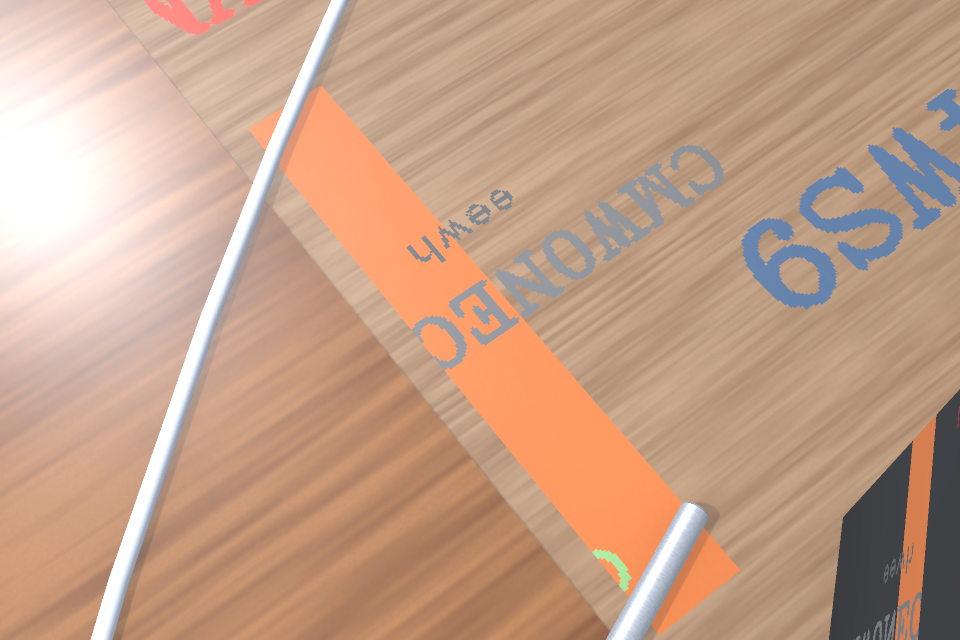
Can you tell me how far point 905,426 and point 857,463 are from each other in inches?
0.50

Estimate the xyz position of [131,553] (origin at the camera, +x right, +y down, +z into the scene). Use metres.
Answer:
(-0.063, 0.042, 0.211)

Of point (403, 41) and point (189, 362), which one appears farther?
point (403, 41)

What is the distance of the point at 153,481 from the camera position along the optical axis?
217 mm

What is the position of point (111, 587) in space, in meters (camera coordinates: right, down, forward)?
(-0.066, 0.048, 0.208)

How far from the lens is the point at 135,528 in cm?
21.3

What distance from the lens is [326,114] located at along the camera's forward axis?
0.851 ft

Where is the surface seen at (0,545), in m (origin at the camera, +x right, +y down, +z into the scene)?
(-0.088, 0.041, 0.215)

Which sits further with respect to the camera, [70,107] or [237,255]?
[70,107]

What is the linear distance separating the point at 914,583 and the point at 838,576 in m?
0.047

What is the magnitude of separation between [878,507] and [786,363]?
0.148ft

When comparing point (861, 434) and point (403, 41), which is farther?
point (403, 41)

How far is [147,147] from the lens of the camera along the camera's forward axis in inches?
10.04

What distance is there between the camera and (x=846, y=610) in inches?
7.83

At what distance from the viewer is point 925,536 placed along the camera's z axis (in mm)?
164

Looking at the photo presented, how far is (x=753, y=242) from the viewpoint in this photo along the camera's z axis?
0.244 m

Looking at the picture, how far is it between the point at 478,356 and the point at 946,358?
93mm

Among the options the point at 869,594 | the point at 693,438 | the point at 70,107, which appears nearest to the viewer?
the point at 869,594

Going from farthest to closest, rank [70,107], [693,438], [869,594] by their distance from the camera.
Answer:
[70,107]
[693,438]
[869,594]

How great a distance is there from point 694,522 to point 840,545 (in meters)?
0.028

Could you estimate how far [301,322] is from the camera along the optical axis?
236 mm

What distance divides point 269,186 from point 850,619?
142 millimetres

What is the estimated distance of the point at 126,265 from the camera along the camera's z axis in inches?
9.52
